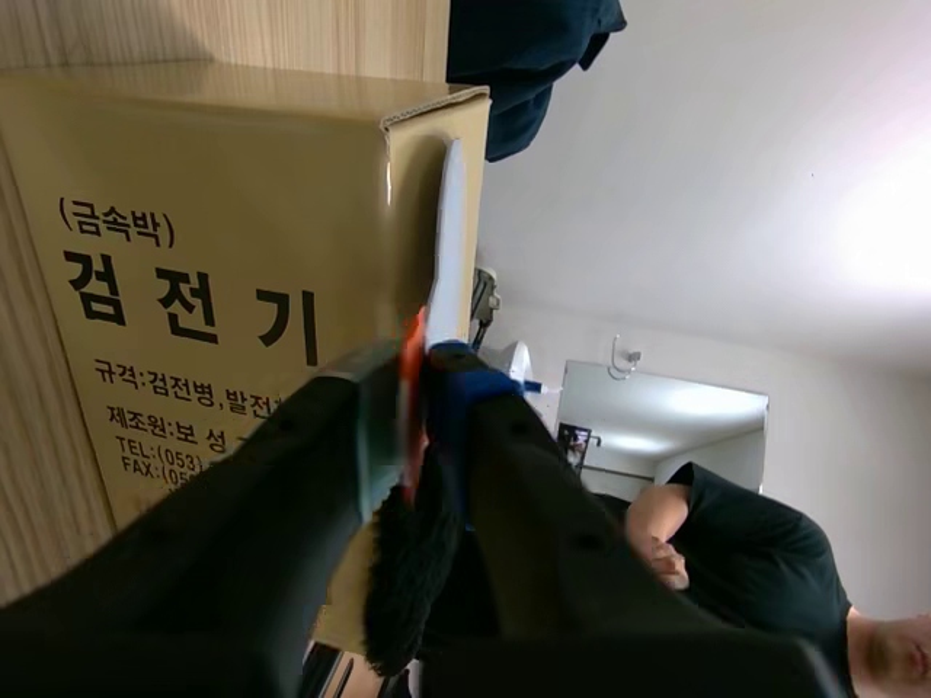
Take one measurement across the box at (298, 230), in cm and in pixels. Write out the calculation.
Actual span: about 13.5 cm
Endpoints: (53, 303), (480, 176)
Span in pixels = sqrt((480 - 53)^2 + (303 - 176)^2) = 445 px
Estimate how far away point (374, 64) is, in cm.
35.4
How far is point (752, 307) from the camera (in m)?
2.070
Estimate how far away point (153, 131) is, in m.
0.127
